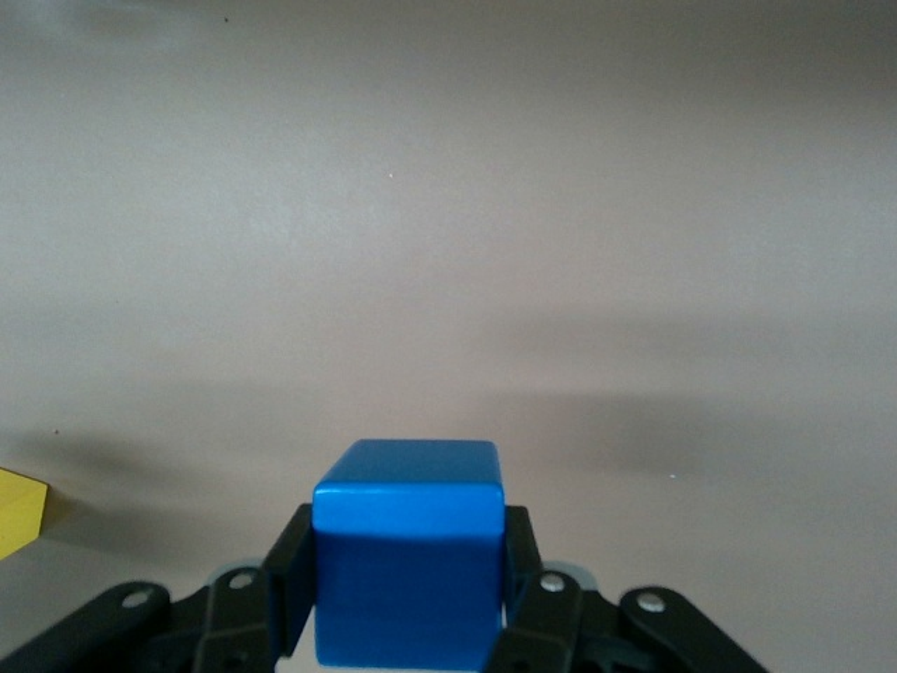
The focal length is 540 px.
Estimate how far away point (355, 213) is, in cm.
38.0
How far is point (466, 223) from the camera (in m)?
0.374
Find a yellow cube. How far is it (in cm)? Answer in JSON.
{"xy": [23, 497], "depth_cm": 41.4}
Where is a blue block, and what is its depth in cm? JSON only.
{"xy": [407, 511], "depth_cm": 13.8}
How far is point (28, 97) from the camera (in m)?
0.386
